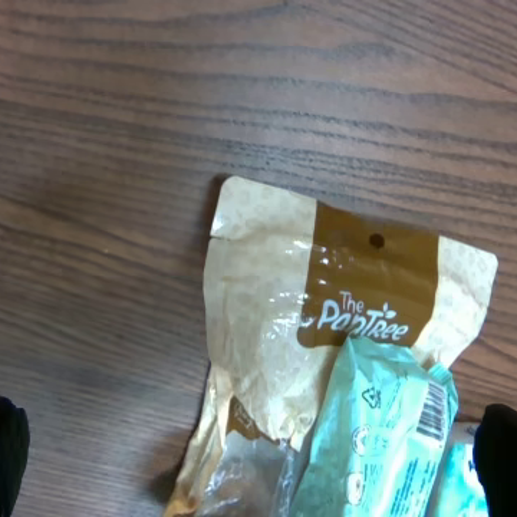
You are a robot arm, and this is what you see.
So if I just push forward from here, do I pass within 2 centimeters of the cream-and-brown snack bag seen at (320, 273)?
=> No.
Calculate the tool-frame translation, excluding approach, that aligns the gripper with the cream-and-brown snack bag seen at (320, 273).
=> Right: 3.2 centimeters and down: 2.1 centimeters.
